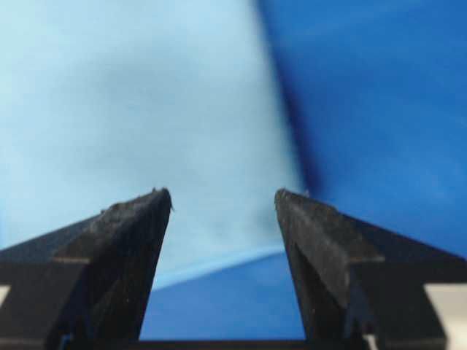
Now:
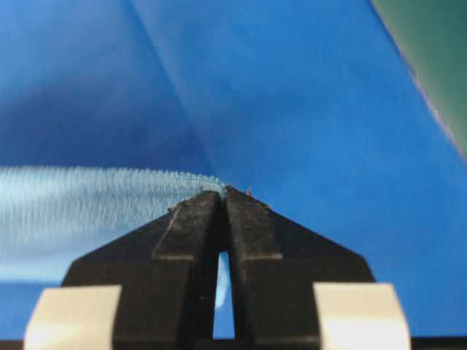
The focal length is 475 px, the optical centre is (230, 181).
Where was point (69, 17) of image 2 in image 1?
out of view
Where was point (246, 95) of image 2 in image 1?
out of view
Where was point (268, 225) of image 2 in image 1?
on the gripper
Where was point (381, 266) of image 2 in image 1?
out of view
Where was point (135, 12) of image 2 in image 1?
out of view
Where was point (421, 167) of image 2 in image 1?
out of view
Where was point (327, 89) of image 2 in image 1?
out of view
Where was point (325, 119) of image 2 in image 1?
out of view
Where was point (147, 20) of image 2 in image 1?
out of view
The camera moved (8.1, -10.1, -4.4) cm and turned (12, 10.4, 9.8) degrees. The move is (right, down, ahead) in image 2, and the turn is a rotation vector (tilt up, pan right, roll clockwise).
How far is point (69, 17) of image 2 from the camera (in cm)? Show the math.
Match in image 1: out of view, so can't triangulate
Depth ~ 34.5 cm
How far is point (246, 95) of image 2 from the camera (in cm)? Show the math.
Match in image 1: out of view, so can't triangulate
Depth ~ 33.6 cm
